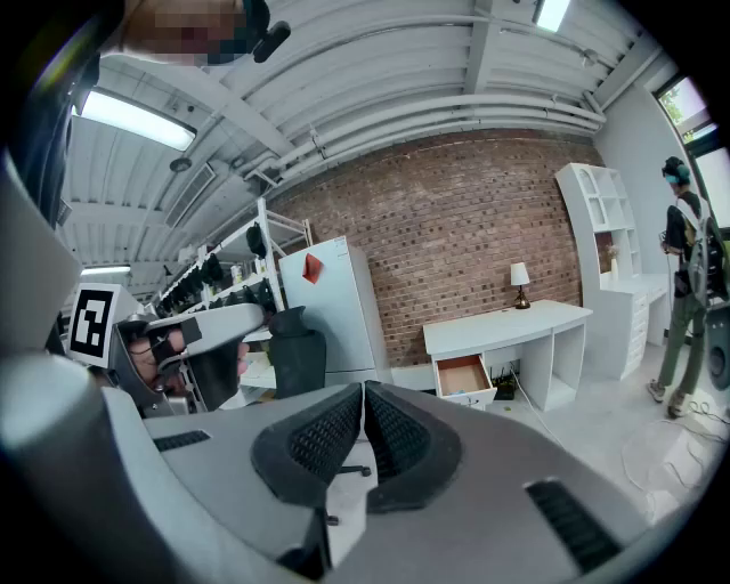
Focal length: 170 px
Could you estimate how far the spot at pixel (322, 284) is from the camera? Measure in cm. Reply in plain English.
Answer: The depth of the spot at pixel (322, 284) is 105.2cm.
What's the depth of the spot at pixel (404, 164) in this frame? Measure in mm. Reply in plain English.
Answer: The spot at pixel (404, 164) lies at roughly 1431mm from the camera.
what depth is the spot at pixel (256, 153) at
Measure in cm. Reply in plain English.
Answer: Looking through the camera, the spot at pixel (256, 153) is about 137.0cm away.
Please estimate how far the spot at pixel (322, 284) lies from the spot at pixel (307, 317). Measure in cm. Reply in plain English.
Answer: In the real scene, the spot at pixel (322, 284) and the spot at pixel (307, 317) are separated by 25.1cm, point to point.
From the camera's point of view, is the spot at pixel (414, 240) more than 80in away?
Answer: No
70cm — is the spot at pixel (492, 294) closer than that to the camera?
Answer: No
